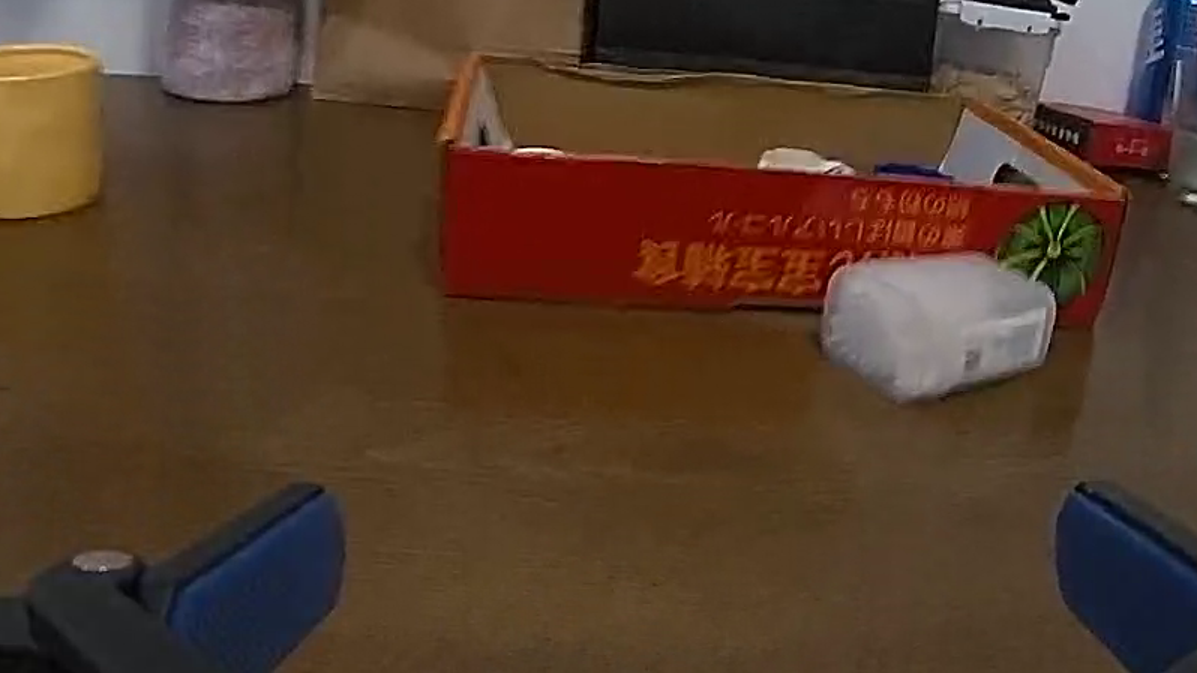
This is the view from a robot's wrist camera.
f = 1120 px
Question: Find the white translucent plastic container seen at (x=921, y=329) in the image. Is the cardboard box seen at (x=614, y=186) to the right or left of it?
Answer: left

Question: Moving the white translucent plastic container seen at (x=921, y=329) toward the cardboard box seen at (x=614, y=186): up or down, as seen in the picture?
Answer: up

